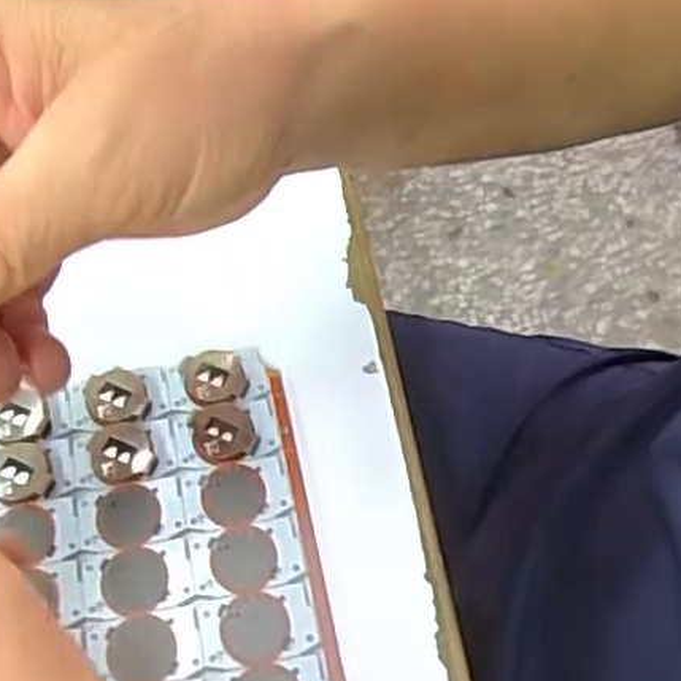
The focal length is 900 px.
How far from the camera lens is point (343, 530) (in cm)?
25.7

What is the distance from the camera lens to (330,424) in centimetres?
27.2

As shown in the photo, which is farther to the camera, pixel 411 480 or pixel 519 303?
pixel 519 303

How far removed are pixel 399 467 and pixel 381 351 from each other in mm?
39

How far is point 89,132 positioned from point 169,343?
122 mm

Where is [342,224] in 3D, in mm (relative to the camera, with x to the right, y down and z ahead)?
(0, -39, 303)

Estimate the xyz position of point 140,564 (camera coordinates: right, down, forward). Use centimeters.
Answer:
(-5.6, 6.2, 25.0)

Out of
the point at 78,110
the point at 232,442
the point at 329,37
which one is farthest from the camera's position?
the point at 232,442

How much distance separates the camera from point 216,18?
178 millimetres

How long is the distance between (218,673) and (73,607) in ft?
0.14

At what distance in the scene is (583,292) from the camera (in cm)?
118.3

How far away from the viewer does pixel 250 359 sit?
27.9cm

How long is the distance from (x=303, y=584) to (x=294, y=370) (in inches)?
2.57

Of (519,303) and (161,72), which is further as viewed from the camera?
(519,303)

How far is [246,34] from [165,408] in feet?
0.42

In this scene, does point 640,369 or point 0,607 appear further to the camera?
point 640,369

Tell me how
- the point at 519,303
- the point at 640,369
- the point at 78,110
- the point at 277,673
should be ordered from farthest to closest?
1. the point at 519,303
2. the point at 640,369
3. the point at 277,673
4. the point at 78,110

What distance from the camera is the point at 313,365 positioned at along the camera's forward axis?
282mm

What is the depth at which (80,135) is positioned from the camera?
0.17m

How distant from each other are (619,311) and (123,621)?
1028 mm

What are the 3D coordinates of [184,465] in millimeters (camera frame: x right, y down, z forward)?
(-46, 36, 262)

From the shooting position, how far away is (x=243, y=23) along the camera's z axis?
7.11 inches

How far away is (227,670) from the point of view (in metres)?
0.24
